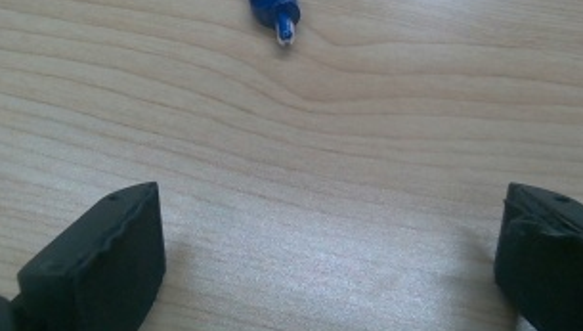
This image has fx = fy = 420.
How far is the spot at (429, 328) from me, looking through this camera? Answer: 9.5 centimetres
Let me know the depth of the spot at (203, 117). Answer: 12.5 centimetres
Distance of the spot at (350, 259) from the lens? Answer: 10.3 centimetres
Distance of the spot at (392, 140) from the lens? Answer: 12.0 centimetres
what is distance of the spot at (580, 62) to the camera Answer: 13.5 centimetres
Please give distance of the spot at (203, 117) from the spot at (429, 328). Answer: 8.4 centimetres
How far back from the lens is the spot at (90, 83)? Answer: 13.2 centimetres
